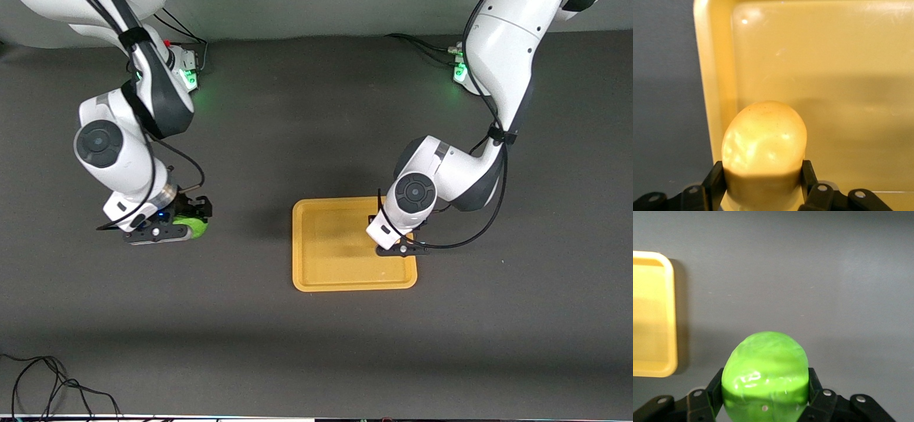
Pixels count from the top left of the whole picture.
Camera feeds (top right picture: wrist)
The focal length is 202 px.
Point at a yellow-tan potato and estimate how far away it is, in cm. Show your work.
Pixel: (765, 142)
Endpoints: (752, 207), (773, 100)
Apparent span = √((773 - 752)² + (207 - 100)²) = 109 px
True span ≈ 7.9 cm
Depth = focal length × true span / apparent span = 202 × 7.9 / 109 = 14.6 cm
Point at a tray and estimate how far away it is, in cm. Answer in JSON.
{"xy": [843, 69], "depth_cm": 20.7}
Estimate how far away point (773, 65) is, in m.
0.209
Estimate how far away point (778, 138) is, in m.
0.137
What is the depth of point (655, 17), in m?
0.204
